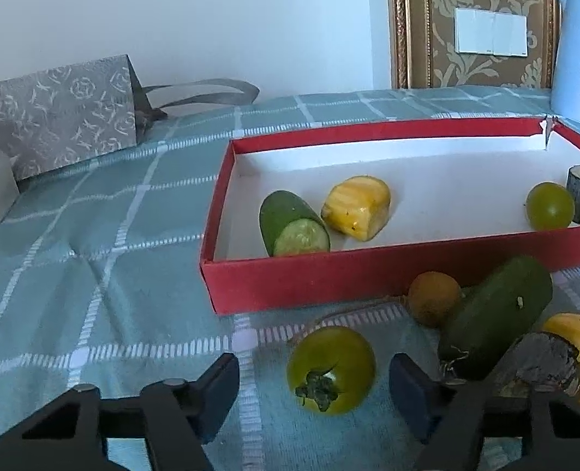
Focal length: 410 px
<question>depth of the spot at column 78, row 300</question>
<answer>roughly 23.2 cm</answer>
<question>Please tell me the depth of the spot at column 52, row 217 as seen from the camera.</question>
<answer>roughly 34.8 cm</answer>
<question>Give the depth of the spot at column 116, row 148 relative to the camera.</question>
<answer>roughly 45.2 cm</answer>
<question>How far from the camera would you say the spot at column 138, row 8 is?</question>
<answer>roughly 64.4 cm</answer>
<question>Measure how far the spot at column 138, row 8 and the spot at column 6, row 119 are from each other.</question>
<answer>roughly 36.8 cm</answer>
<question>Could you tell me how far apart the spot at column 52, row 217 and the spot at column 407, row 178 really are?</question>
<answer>roughly 32.7 cm</answer>
